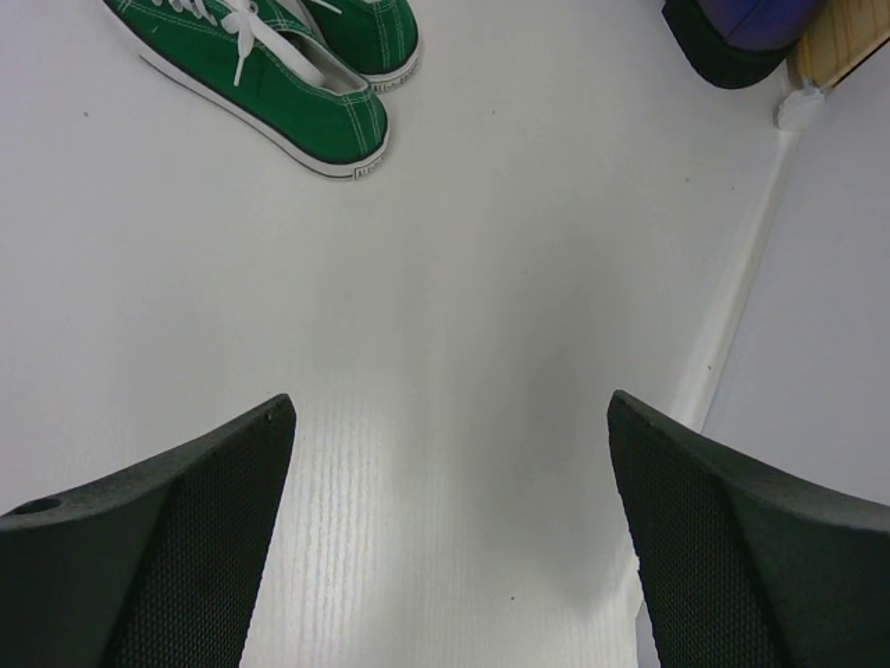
How far away from the fingertips is the green sneaker at (239,52)? Reply in plain English. -> Close to 27.8 cm.
